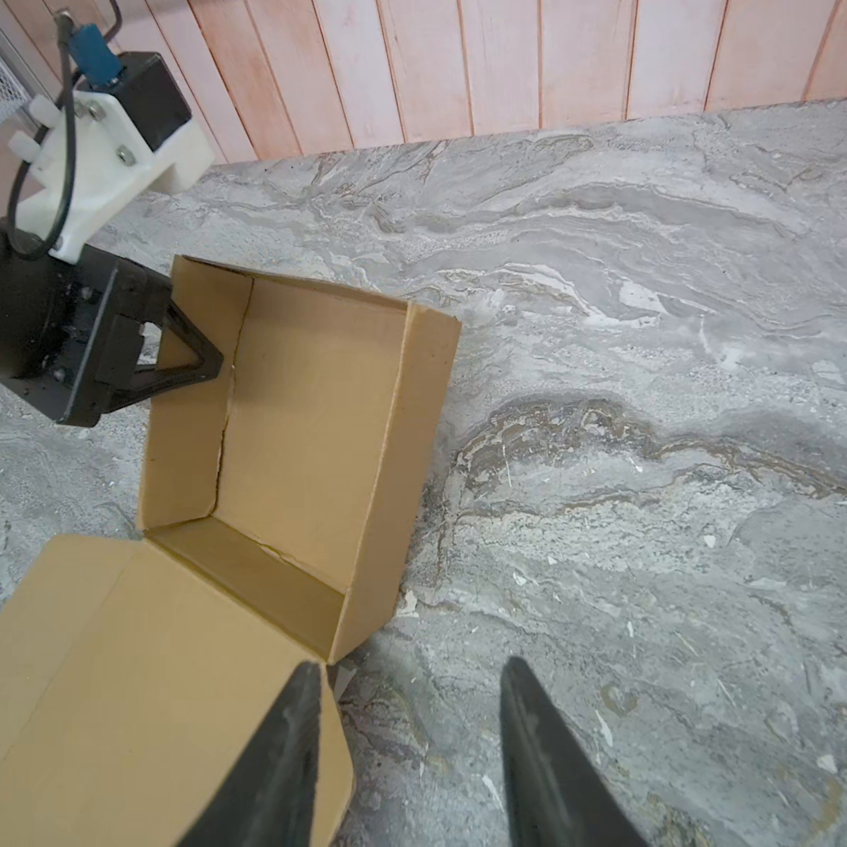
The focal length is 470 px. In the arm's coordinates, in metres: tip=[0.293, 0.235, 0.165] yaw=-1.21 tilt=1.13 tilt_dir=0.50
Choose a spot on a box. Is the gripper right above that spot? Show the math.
Box: pixel (90, 725)
Spot straight below the gripper: (496, 744)
Gap right in the image ~ -0.176 m
Gap up in the image ~ 0.007 m
Image right, in the arm's axes = (cos(yaw), sin(yaw)) = (cos(-1.21), sin(-1.21)) = (0.353, -0.936)
Image up, in the arm's axes = (-sin(yaw), cos(yaw)) = (0.936, 0.353)
Move = gap right * image right + gap up * image up = -0.176 * (0.353, -0.936) + 0.007 * (0.936, 0.353) = (-0.056, 0.167) m
Target = tip + move = (0.293, 0.235) + (-0.056, 0.167) = (0.237, 0.402) m
Distance to move = sqrt((-0.056)**2 + 0.167**2) = 0.176 m
Lined up (within 0.02 m)? 0.176 >= 0.02, so no
